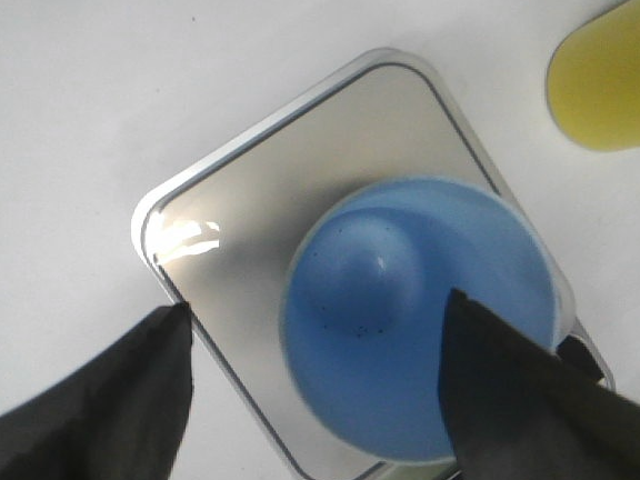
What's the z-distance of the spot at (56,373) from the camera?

24.4 centimetres

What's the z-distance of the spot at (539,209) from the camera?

26.7 centimetres

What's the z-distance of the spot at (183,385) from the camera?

11.1 centimetres

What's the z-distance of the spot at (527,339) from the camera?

9.6 centimetres

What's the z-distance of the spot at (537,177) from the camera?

26.6 centimetres

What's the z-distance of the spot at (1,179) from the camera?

23.4 centimetres

